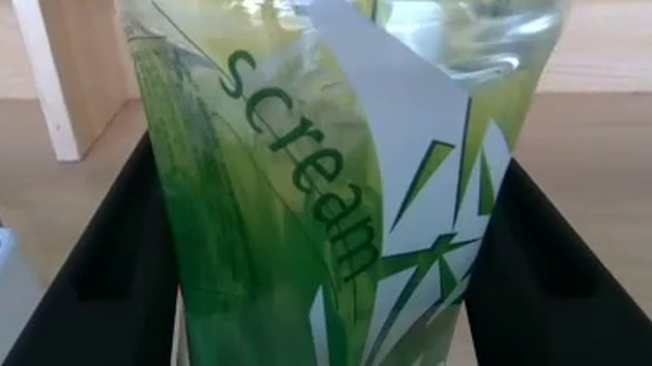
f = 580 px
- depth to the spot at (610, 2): 17 inches
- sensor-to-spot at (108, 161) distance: 15 inches
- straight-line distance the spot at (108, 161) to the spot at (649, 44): 16 inches
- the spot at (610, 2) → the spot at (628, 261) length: 8 inches
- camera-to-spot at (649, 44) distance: 17 inches
